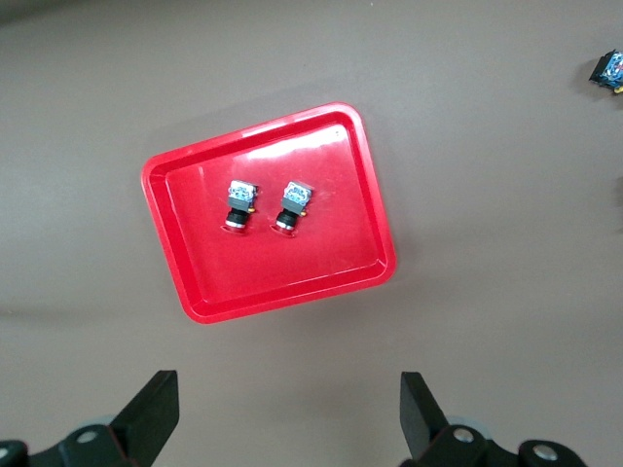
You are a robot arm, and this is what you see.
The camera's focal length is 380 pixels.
I'm wondering whether the red tray is less wide than 20 centimetres. Return JSON.
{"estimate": false}

Distance of the red tray from the lens, in cm? Return JSON.
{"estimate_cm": 59.6}

